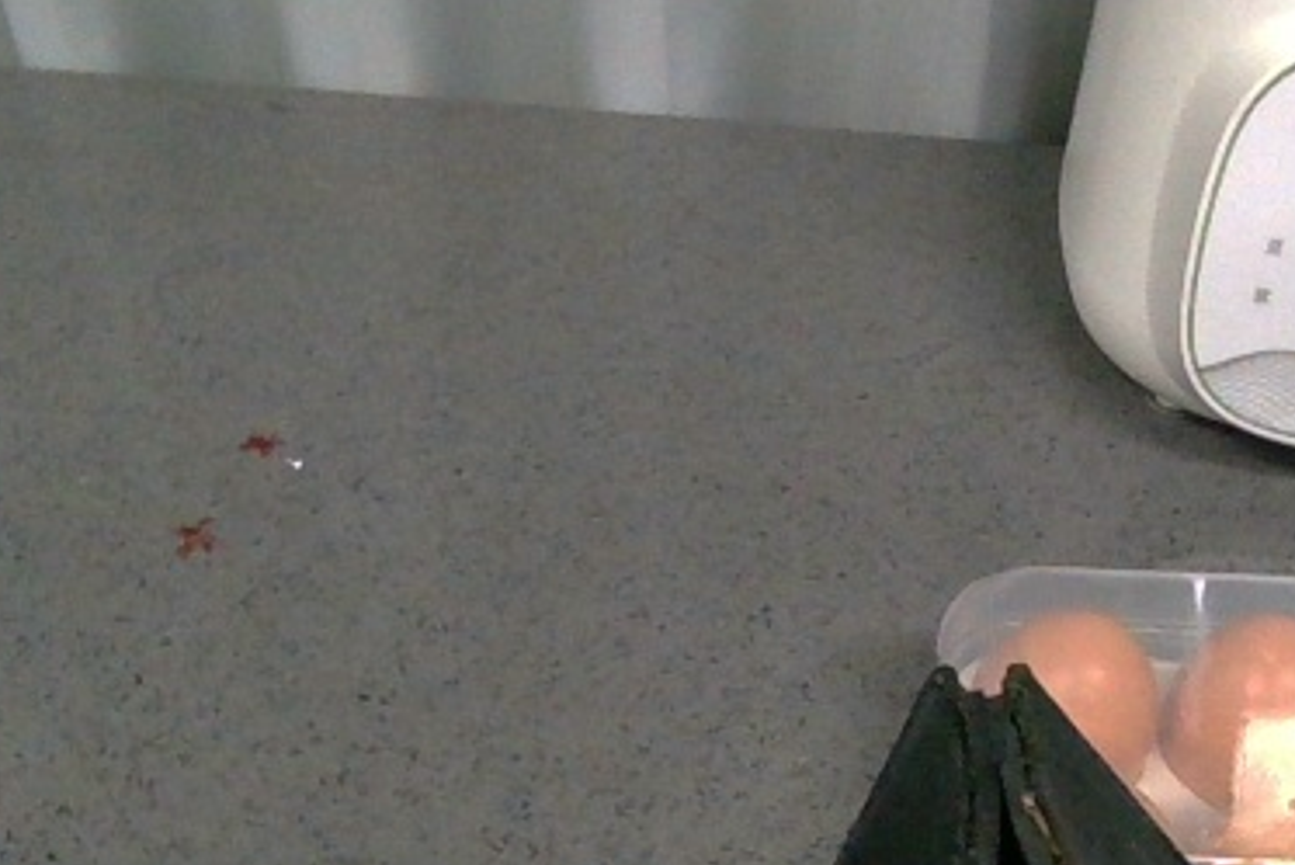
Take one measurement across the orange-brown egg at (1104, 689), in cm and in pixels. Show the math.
True span ≈ 3.5 cm
Endpoints: (1016, 633), (1154, 721)
Span in the image = √((1154 - 1016)² + (721 - 633)²) = 164 px
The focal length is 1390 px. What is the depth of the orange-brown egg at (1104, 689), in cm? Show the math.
Depth = focal length · true span / span in the image = 1390 · 3.5 / 164 = 29.7 cm
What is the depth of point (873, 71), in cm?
66.3
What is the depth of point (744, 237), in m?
0.585
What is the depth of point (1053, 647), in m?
0.301
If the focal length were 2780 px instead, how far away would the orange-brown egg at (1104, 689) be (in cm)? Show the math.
Depth = focal length · true span / span in the image = 2780 · 3.5 / 164 = 59.3 cm
